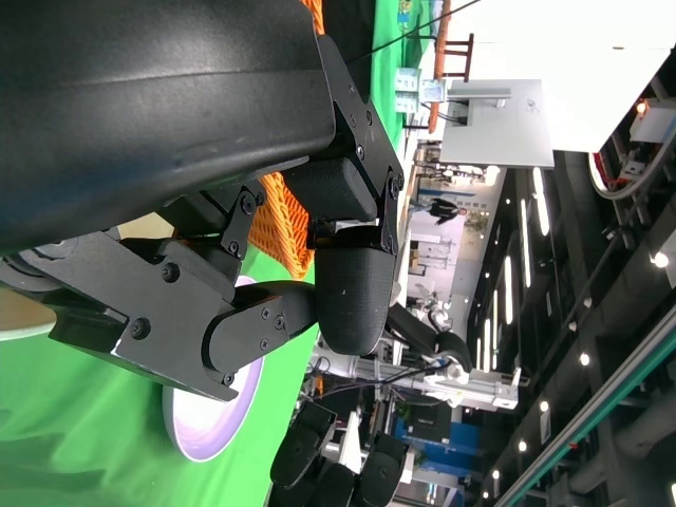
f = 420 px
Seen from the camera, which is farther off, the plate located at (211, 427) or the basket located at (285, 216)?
The plate.

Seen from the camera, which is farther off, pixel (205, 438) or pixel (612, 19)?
Pixel (612, 19).

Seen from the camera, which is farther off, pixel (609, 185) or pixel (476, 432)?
Pixel (476, 432).

